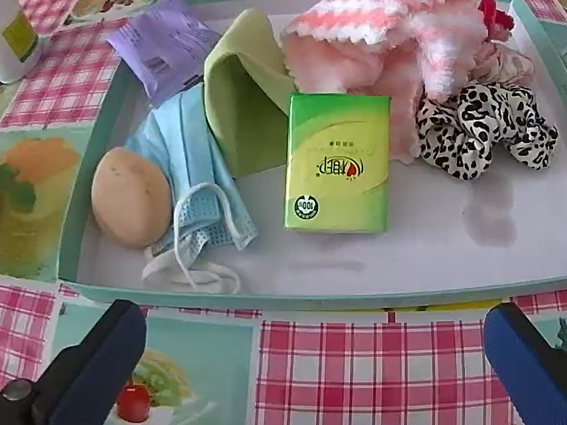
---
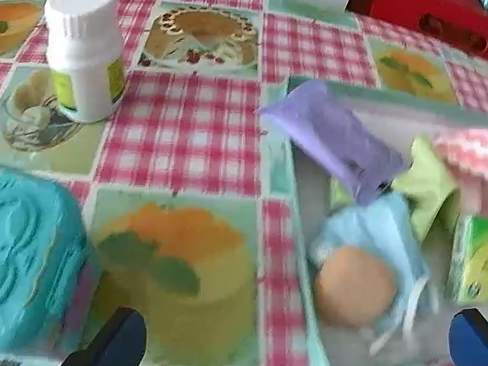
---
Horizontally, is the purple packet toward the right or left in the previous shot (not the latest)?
left
